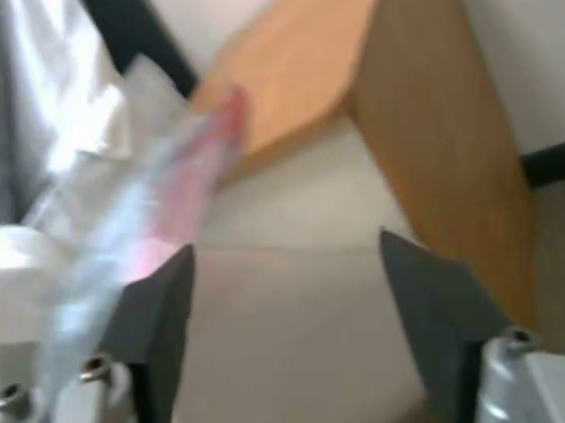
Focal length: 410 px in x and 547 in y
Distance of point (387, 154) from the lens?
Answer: 37.8 centimeters
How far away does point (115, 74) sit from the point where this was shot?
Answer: 74.0 centimeters
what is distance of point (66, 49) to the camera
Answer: 69.3 centimeters
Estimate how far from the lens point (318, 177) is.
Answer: 41.8 centimeters
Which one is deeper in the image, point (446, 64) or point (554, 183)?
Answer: point (554, 183)
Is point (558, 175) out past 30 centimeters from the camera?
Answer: yes
